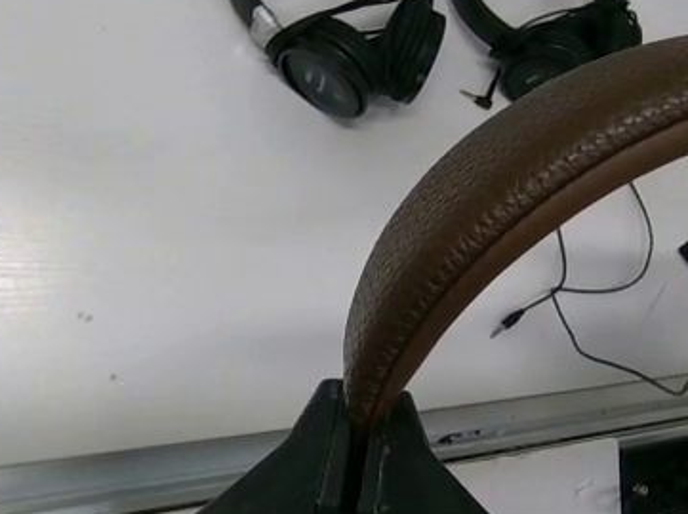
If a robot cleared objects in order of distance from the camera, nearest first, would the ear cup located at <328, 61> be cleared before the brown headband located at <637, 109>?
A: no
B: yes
A
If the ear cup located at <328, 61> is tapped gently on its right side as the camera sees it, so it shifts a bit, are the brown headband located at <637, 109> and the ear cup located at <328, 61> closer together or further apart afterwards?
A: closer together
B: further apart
B
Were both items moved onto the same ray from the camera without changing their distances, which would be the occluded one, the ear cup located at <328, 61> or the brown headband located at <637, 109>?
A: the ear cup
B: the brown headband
A
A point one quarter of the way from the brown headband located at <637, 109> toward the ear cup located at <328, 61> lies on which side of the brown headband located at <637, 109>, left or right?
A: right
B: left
B
